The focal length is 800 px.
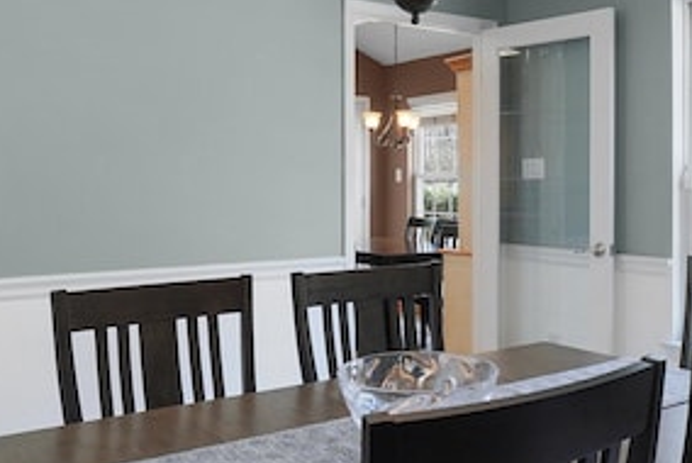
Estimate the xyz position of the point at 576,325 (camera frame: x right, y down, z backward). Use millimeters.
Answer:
(1177, 476, -3993)

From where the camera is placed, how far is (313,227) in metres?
3.89

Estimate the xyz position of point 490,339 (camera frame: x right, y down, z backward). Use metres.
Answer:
(0.79, 0.58, -4.26)

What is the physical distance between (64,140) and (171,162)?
431mm

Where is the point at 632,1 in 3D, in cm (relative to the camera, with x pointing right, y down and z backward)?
(136, -110, -363)

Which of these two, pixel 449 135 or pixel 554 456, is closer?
pixel 554 456

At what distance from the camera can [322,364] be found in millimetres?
3987

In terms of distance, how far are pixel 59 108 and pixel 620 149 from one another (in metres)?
2.47

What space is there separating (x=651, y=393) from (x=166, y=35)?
9.76 ft

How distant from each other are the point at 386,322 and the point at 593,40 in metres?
2.11

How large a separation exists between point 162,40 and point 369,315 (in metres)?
1.81

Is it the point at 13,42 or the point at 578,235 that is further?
the point at 578,235

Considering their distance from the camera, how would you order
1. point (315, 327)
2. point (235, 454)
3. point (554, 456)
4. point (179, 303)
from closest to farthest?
point (554, 456)
point (235, 454)
point (179, 303)
point (315, 327)

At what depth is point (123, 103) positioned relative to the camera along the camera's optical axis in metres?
3.45

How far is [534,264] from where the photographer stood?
4.24 m

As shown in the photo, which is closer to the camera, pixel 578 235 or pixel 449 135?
pixel 578 235

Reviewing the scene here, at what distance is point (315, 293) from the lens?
7.34 ft

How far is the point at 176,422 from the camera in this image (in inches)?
71.3

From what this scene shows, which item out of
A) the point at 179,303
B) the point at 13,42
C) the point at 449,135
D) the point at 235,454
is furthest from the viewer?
the point at 449,135

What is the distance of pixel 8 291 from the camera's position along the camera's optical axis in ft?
10.7

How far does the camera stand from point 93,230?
135 inches

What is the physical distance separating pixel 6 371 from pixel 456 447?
2.82m

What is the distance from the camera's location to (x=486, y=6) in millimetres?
4361
